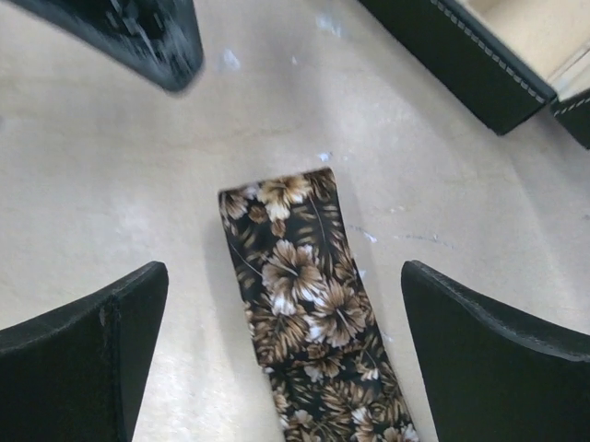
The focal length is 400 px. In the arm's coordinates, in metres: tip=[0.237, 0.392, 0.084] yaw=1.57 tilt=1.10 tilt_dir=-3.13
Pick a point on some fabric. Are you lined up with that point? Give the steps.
Fabric: pixel (322, 358)
Where the gripper would land if lowered vertically: (284, 275)
Gap right in the image ≈ 0.017 m
Gap up in the image ≈ -0.037 m
Image right, in the arm's axes = (cos(yaw), sin(yaw)) = (cos(1.57), sin(1.57)) = (0.001, 1.000)
Image up, in the arm's axes = (-sin(yaw), cos(yaw)) = (-1.000, 0.001)
Move = gap right · image right + gap up · image up = 0.017 · (0.001, 1.000) + (-0.037) · (-1.000, 0.001) = (0.037, 0.017) m
Target = tip + move = (0.237, 0.392) + (0.037, 0.017) = (0.274, 0.409) m
Length of the move = √(0.037² + 0.017²) = 0.041 m
Lined up (within 0.02 m)? 0.041 ≥ 0.02, so no
